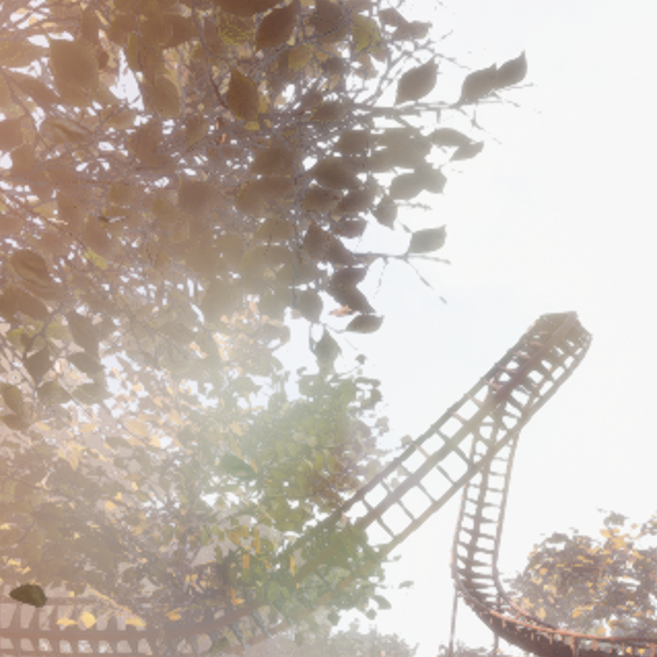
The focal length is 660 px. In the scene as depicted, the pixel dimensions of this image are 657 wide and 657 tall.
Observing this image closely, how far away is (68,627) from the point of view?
2533cm

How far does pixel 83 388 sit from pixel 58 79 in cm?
409

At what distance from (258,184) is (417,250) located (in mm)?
1782

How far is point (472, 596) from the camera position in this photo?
2832 centimetres

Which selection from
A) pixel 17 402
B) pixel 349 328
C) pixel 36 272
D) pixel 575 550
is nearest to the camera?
pixel 36 272

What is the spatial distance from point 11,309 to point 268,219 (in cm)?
311

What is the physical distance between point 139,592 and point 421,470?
9622mm

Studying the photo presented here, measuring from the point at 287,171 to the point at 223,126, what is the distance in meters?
0.75

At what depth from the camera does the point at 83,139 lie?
6270 mm

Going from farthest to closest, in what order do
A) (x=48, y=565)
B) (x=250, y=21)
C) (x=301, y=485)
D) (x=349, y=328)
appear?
1. (x=301, y=485)
2. (x=48, y=565)
3. (x=349, y=328)
4. (x=250, y=21)

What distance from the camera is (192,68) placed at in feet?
25.1

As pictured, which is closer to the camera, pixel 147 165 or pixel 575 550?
pixel 147 165

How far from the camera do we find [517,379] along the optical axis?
879 inches

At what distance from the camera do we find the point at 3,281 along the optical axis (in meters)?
8.06

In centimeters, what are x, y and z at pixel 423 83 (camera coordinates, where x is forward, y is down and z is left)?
(630, -216, -92)

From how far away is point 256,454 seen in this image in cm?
2329

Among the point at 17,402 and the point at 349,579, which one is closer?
the point at 17,402

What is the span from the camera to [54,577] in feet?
69.7

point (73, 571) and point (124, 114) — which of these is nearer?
point (124, 114)

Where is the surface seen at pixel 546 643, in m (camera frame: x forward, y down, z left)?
(21.44, 11.36, -7.85)

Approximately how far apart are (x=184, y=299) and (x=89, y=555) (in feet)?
49.0

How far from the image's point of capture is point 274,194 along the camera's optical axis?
21.7 ft

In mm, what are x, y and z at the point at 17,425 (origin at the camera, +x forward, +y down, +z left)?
(10316, 1511, 4407)
